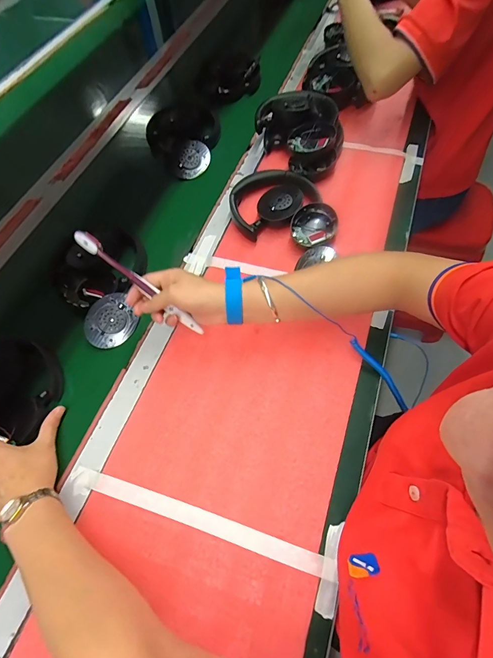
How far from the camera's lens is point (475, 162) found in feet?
3.115

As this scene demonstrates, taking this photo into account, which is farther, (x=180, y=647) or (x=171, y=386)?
(x=171, y=386)

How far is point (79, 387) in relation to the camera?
1.563 ft

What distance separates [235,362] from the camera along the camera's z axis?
46.4cm

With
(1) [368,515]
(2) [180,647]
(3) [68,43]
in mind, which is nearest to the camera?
(2) [180,647]

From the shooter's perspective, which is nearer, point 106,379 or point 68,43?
point 106,379

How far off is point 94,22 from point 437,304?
131.7cm

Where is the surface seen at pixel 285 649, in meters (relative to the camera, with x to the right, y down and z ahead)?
(0.036, 0.299, 0.304)

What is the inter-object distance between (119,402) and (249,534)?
0.766 feet

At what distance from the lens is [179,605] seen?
13.25 inches

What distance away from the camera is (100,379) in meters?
0.485

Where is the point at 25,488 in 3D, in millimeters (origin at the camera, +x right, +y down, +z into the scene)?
(-241, 175, 372)

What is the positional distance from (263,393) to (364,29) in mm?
611

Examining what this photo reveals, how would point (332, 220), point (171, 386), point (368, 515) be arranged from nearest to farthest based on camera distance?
point (368, 515) → point (171, 386) → point (332, 220)

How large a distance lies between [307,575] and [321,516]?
5.7cm

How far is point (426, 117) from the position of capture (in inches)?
26.89

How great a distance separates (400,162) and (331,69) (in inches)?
10.43

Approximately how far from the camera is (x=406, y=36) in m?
0.532

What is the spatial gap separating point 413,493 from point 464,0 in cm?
66.2

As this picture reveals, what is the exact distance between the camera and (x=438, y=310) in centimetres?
33.9

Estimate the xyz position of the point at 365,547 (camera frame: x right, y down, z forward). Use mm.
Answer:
(102, 187, 279)

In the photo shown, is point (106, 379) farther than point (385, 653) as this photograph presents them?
Yes

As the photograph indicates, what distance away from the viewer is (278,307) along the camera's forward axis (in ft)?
1.357
